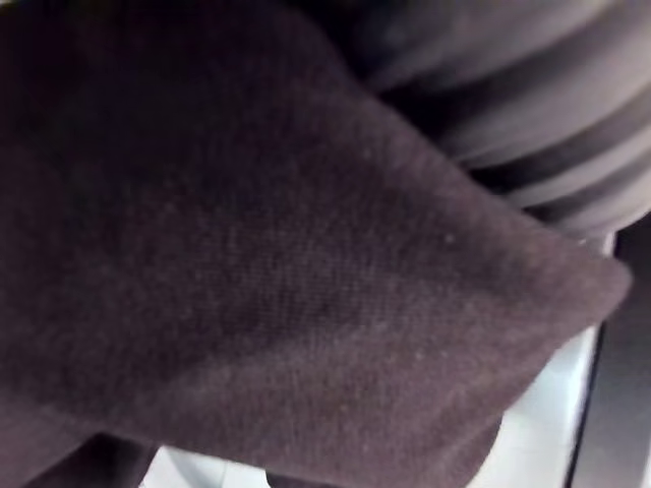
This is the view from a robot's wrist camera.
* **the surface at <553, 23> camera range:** 1.9 inches
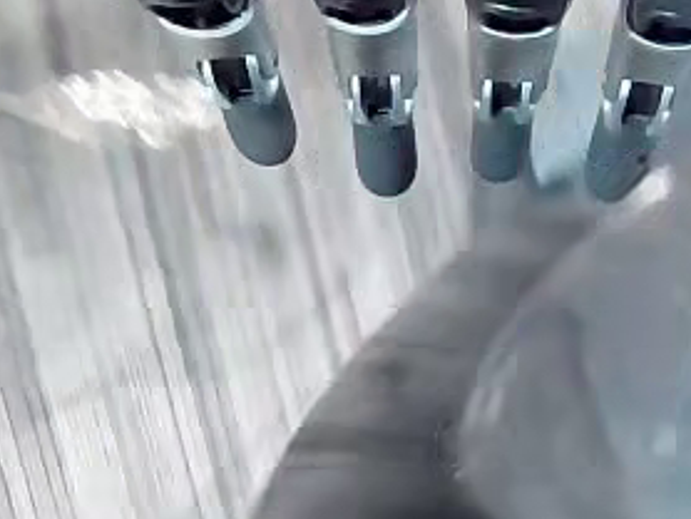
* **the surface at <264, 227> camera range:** 25.2 inches
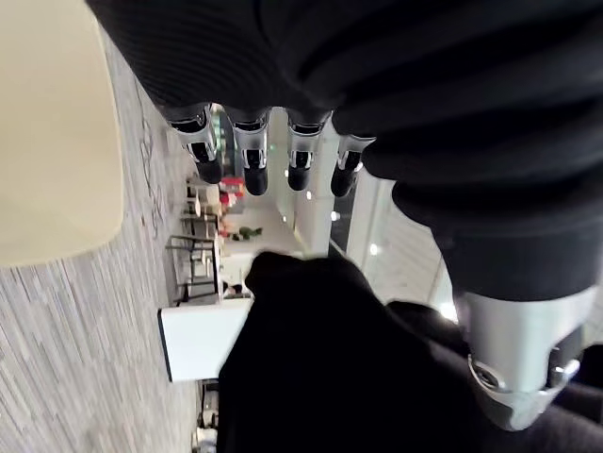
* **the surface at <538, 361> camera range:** 3.0 inches
